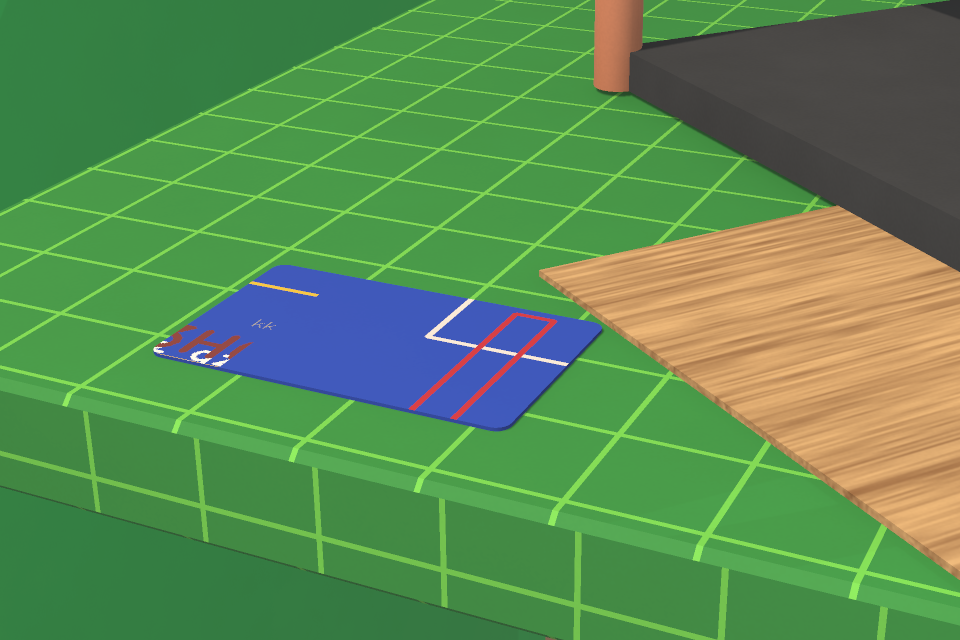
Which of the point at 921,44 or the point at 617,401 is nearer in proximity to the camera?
the point at 617,401

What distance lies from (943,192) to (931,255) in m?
0.017

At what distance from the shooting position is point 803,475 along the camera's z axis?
1.022 ft

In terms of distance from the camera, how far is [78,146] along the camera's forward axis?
2.190 ft

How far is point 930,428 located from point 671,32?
0.300 metres

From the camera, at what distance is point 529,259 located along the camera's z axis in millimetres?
408

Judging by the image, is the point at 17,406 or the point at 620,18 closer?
the point at 17,406

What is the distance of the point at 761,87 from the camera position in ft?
1.596

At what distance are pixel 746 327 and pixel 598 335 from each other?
0.033m

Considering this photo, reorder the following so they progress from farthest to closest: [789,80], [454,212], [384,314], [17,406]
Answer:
[789,80]
[454,212]
[384,314]
[17,406]

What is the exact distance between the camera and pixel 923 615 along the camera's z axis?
274 millimetres

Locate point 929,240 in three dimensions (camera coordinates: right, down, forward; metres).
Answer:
(0.109, -0.019, 0.402)

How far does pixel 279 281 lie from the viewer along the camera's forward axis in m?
0.395

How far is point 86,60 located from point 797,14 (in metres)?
0.280

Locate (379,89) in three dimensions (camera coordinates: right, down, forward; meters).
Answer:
(-0.033, -0.075, 0.538)

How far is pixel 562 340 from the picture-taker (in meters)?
0.364

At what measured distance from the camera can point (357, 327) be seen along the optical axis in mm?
371

